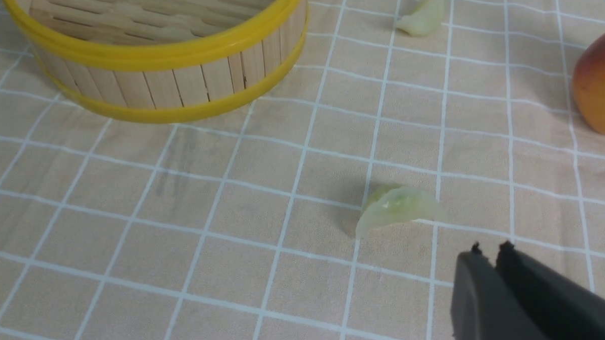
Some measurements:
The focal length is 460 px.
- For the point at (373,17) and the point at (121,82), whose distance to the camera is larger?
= point at (373,17)
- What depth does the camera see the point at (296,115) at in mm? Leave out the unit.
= 353
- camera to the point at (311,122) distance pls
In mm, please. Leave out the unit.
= 349
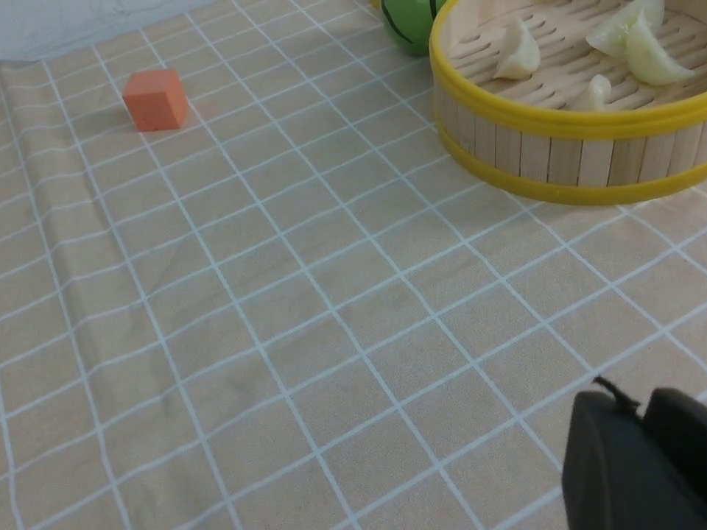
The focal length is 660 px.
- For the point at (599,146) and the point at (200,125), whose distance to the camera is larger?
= point at (200,125)
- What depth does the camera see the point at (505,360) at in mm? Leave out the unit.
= 354
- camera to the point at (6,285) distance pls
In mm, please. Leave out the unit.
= 451
